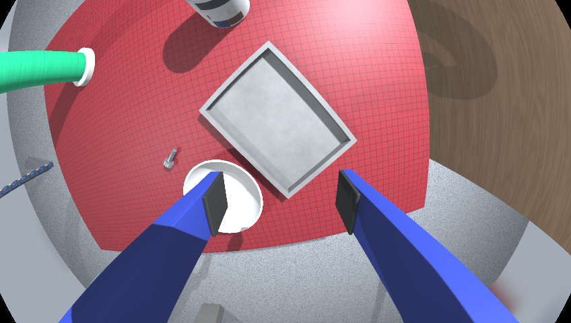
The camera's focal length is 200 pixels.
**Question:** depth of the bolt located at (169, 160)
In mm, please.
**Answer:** 302

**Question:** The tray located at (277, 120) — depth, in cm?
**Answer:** 29.5

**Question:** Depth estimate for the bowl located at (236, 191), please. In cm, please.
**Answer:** 33.2

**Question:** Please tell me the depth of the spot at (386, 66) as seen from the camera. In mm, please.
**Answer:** 270

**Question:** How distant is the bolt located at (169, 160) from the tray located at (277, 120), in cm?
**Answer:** 20.1

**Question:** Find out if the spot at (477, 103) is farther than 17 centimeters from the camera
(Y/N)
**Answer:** Y

